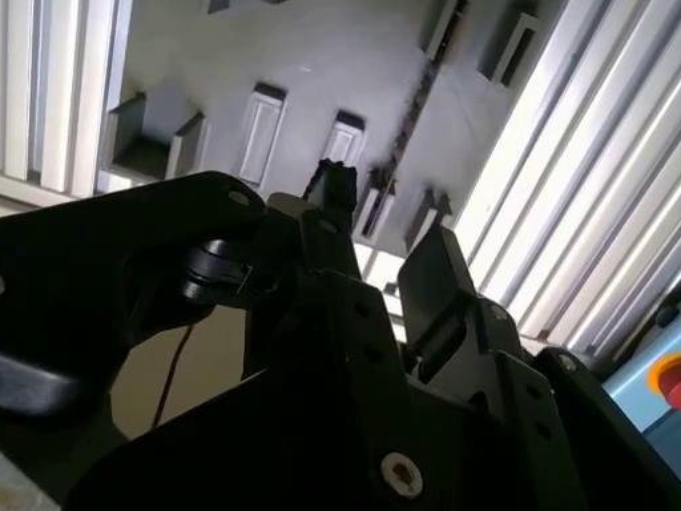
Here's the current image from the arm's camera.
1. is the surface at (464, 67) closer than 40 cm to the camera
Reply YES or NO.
YES
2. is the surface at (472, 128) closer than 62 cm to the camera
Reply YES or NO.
YES
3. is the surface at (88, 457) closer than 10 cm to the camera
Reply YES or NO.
YES
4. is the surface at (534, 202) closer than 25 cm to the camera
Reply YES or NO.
NO
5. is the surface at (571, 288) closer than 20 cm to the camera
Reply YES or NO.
NO
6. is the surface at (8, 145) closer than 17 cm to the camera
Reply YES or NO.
NO
